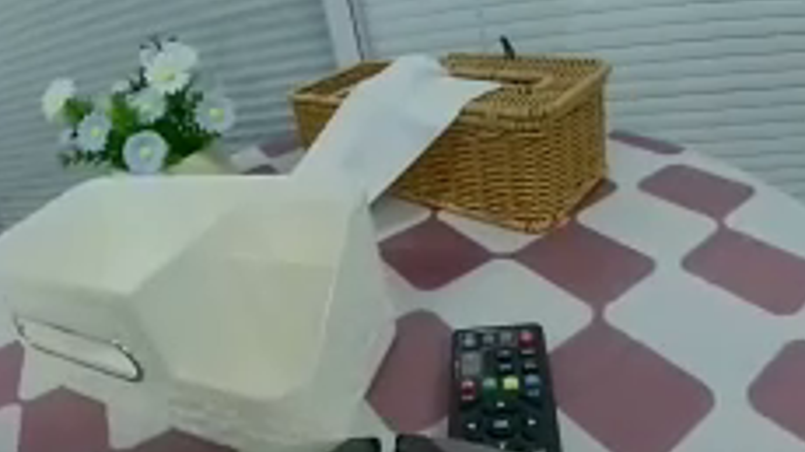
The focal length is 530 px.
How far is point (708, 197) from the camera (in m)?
0.38
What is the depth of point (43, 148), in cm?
87.7
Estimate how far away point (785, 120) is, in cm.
57.6
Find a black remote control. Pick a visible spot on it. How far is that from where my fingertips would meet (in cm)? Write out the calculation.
Where the fingertips would meet: pixel (364, 435), depth ≈ 10.7 cm
Black remote control: pixel (505, 390), depth ≈ 23.9 cm
Forward = object depth - fingertip depth = 23.9 - 10.7 = 13.2 cm
Right of the fingertips ≈ 5.9 cm
Down from the fingertips ≈ 4.4 cm
Total distance = √(forward² + right² + down²) = √(13.2² + 5.9² + 4.4²) = 15.1 cm
